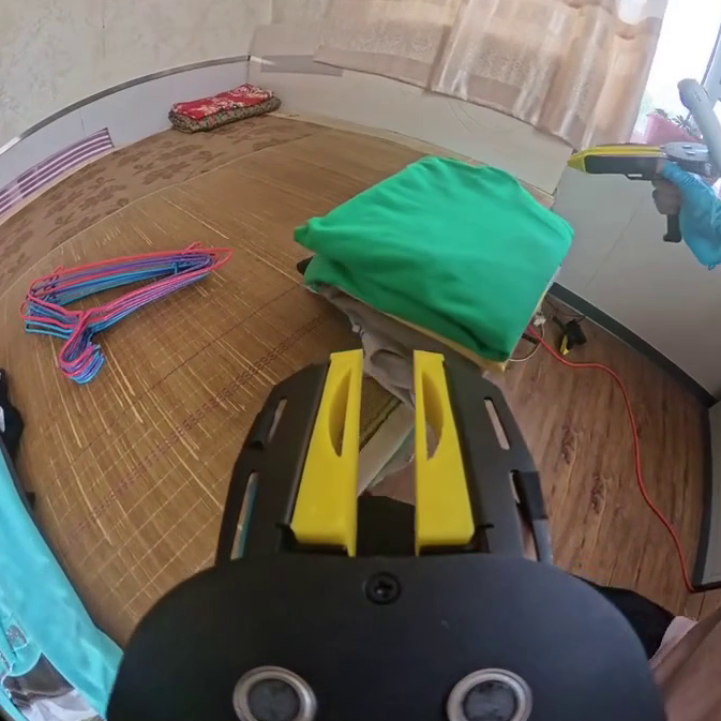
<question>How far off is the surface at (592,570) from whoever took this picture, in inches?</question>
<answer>approximately 26.8 in</answer>
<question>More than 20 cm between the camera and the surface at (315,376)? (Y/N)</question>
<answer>N</answer>
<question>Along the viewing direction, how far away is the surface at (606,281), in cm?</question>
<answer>approximately 116.6 cm</answer>
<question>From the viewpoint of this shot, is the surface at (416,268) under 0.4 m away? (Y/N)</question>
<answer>Y</answer>
